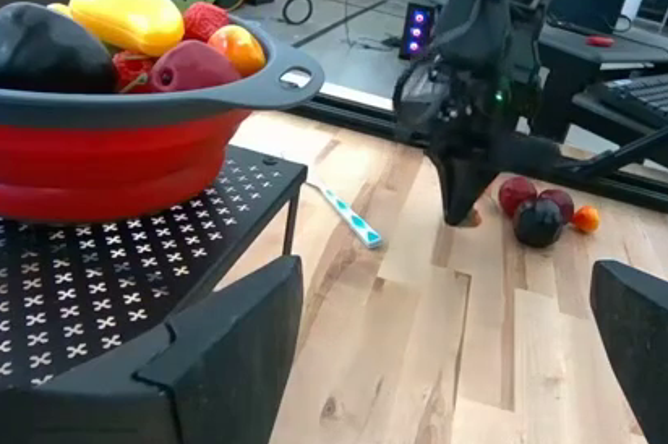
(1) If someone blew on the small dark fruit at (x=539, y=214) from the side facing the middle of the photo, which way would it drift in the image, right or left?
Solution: right
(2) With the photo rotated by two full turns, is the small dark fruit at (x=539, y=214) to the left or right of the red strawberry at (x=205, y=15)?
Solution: right
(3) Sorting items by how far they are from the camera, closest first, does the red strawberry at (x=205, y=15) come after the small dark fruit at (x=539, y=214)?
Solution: no
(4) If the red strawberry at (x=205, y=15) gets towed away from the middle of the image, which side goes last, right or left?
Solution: right
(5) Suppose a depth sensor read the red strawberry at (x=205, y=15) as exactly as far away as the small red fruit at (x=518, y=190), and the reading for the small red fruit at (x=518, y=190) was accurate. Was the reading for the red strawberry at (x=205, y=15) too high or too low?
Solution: too high
